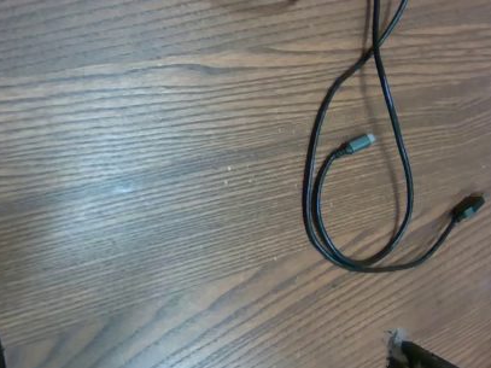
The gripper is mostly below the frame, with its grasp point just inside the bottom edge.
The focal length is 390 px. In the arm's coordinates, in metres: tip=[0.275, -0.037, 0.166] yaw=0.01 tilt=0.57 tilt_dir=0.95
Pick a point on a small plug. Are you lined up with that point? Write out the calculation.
Small plug: pixel (469, 205)
Spot straight below the gripper: (104, 265)
Gap right in the image: about 0.346 m
Gap up in the image: about 0.046 m
Image right, in the arm's axes = (cos(yaw), sin(yaw)) = (cos(0.01), sin(0.01)) = (1.000, 0.010)
Image up, in the arm's axes = (-sin(yaw), cos(yaw)) = (-0.010, 1.000)
Move = gap right * image right + gap up * image up = 0.346 * (1.000, 0.010) + 0.046 * (-0.010, 1.000) = (0.346, 0.049) m
Goal = tip + move = (0.275, -0.037) + (0.346, 0.049) = (0.621, 0.012) m
Length of the move = sqrt(0.346^2 + 0.049^2) = 0.349 m
Lined up (within 0.02 m)? 0.349 >= 0.02, so no
